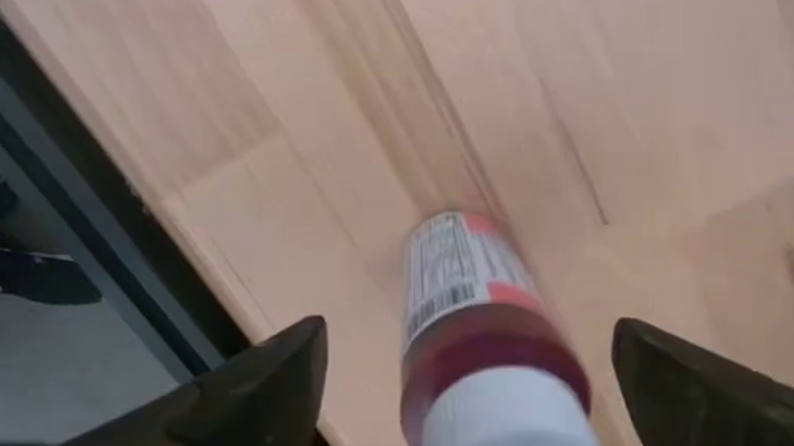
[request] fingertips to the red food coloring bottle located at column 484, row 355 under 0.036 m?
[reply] yep
